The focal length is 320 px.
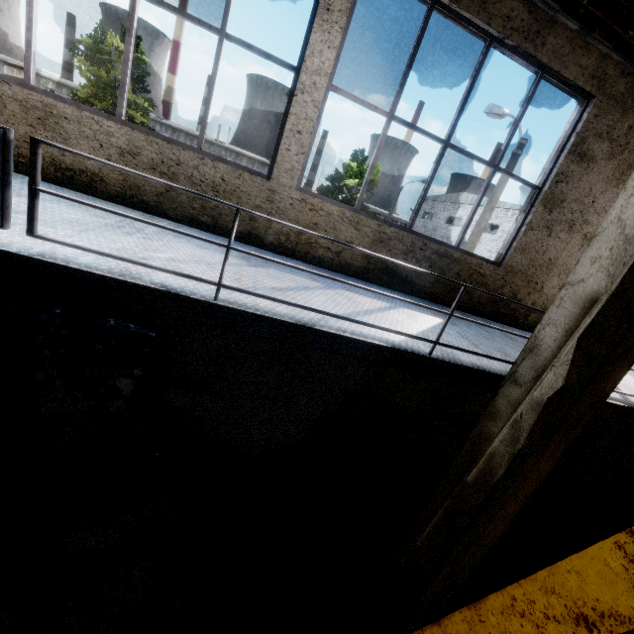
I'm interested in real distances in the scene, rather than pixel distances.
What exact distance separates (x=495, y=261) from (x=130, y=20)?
19.9ft

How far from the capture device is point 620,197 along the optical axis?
231 centimetres

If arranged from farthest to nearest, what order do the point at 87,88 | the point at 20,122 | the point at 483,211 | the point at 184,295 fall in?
the point at 87,88
the point at 483,211
the point at 20,122
the point at 184,295

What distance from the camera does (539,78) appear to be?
441cm

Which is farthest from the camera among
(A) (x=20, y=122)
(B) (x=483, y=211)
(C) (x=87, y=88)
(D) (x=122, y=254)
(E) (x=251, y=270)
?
(C) (x=87, y=88)

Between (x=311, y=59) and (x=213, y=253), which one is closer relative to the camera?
(x=213, y=253)

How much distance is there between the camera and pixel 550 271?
5617mm

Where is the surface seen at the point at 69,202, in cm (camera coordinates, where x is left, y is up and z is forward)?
(261, 121, 335)

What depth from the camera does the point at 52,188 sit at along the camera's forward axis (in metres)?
3.65

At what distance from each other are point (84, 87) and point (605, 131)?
20882mm

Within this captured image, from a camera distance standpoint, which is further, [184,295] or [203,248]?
[203,248]

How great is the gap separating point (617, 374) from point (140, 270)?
143 inches

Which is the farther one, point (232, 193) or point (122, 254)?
point (232, 193)

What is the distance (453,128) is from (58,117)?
195 inches

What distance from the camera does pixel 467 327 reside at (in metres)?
4.47

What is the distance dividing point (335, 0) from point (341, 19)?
0.18 meters

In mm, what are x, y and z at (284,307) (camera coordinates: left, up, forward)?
(266, 78, 2621)

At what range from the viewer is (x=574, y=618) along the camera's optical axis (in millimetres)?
1600

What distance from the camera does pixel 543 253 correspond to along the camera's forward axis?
5.44 metres

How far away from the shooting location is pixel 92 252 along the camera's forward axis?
1978mm

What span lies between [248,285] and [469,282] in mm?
4133

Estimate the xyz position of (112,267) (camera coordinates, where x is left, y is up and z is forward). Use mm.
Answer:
(1398, 335, 2166)

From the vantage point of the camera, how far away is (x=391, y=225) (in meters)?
4.86
